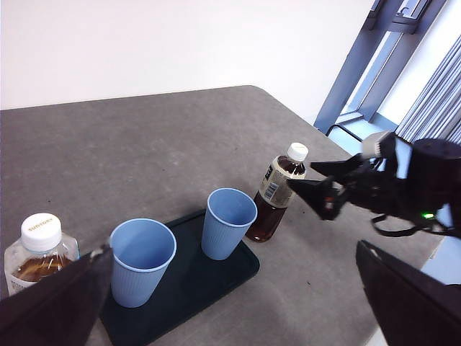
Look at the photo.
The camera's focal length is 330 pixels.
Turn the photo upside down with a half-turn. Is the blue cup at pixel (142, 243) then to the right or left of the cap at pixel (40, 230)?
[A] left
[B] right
[A] left
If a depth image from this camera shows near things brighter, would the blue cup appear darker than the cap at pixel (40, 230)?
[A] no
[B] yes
[B] yes
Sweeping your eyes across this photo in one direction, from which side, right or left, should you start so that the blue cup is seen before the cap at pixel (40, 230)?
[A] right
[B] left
[A] right
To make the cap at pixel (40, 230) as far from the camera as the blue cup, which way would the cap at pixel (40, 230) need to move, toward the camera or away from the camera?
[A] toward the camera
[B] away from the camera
[B] away from the camera
